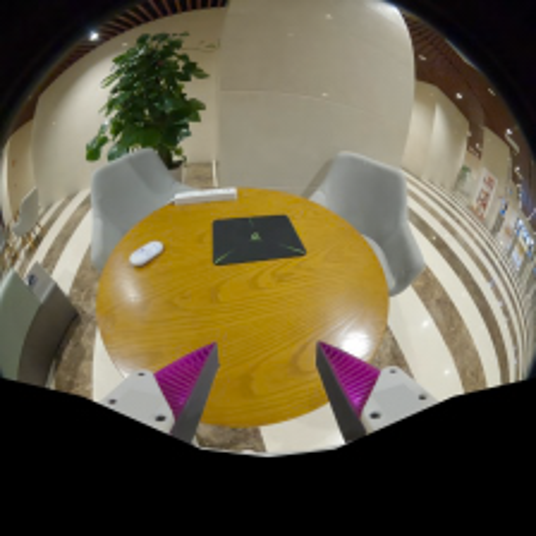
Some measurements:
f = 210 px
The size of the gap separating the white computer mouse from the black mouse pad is 14.5 cm.
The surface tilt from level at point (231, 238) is 1°.
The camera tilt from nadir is 45°.
